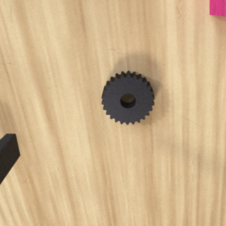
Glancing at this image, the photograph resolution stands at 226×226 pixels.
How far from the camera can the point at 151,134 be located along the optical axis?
0.201 metres

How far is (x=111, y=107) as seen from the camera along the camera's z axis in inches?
7.08

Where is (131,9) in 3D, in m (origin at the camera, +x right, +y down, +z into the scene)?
(0.012, -0.069, 0.163)

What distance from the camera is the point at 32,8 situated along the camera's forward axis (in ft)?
0.547

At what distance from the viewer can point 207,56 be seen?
173mm

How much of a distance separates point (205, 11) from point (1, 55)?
0.146 m

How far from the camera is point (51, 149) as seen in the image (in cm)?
21.1

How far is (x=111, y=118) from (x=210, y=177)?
10.9 cm

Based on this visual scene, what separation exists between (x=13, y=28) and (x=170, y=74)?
0.377 ft

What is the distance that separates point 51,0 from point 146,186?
0.169 metres

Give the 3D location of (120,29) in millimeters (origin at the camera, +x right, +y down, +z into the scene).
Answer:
(5, -57, 169)

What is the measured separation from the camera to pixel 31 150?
213 millimetres

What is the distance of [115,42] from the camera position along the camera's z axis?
17.3 cm

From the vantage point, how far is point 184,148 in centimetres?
20.5

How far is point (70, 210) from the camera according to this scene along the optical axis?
0.782ft

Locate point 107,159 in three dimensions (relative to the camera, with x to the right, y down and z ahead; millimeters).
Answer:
(-5, 41, 213)
